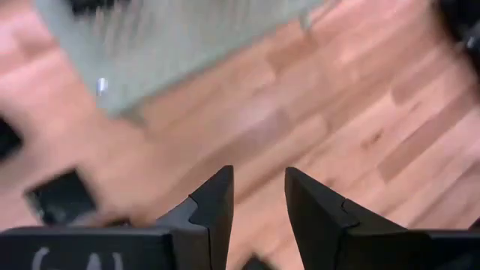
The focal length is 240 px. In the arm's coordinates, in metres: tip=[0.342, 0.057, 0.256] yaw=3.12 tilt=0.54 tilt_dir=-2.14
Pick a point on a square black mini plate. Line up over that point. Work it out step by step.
Square black mini plate: at (61, 199)
Going straight down, the gripper lands at: (197, 169)
Gap right in the picture: about -0.165 m
Gap up in the picture: about -0.036 m
Picture right, in the arm's axes = (cos(yaw), sin(yaw)) = (cos(3.12), sin(3.12)) = (-1.000, 0.022)
Picture up, in the arm's axes = (-sin(yaw), cos(yaw)) = (-0.022, -1.000)
Move = gap right * picture right + gap up * picture up = -0.165 * (-1.000, 0.022) + (-0.036) * (-0.022, -1.000) = (0.166, 0.032) m
New position = tip + move = (0.342, 0.057) + (0.166, 0.032) = (0.508, 0.089) m
Distance to move = sqrt(0.166^2 + 0.032^2) = 0.169 m
Already lined up (within 0.02 m)? 0.169 >= 0.02, so no
